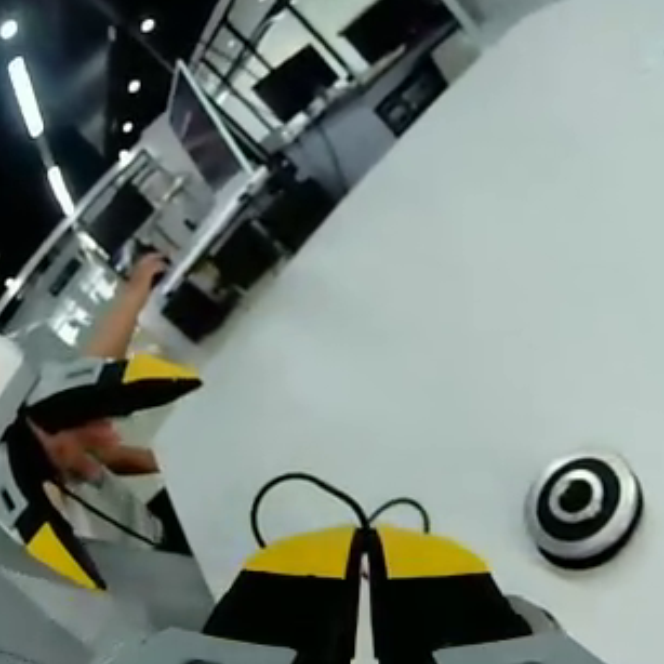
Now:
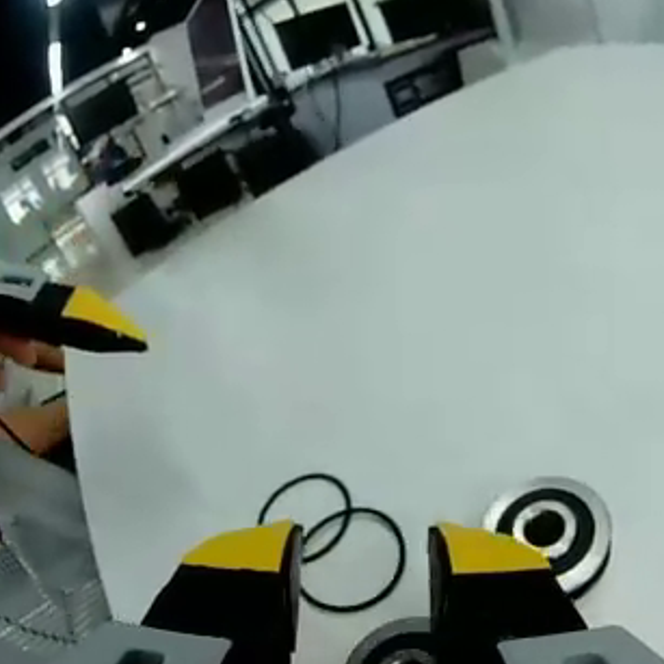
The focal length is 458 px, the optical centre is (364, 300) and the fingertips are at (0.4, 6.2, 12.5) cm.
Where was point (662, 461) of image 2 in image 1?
out of view
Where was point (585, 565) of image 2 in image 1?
[615, 522]
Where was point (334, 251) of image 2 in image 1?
[370, 291]
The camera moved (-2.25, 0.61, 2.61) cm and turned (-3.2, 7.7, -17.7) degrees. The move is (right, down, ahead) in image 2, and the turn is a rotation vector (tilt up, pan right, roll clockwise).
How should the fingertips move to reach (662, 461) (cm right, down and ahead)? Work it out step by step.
In image 1: out of view, so can't triangulate
Estimated depth: about 13.3 cm
Right of the camera: about 10.8 cm
Down from the camera: about 5.8 cm
Offset = (right, down, depth) - fingertips = (10.8, 5.8, 13.3) - (0.4, 6.2, 12.5) = (10.4, -0.4, 0.8) cm
Is that point where the fingertips would close? no
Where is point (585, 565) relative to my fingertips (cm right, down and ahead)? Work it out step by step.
In image 1: (615, 522)
Lens distortion: too large to triangulate
Estimated depth: about 10.3 cm
Right of the camera: about 6.2 cm
Down from the camera: about 7.5 cm
Offset = (right, down, depth) - fingertips = (6.2, 7.5, 10.3) - (0.4, 6.2, 12.5) = (5.8, 1.3, -2.2) cm
Is that point where the fingertips would close? no
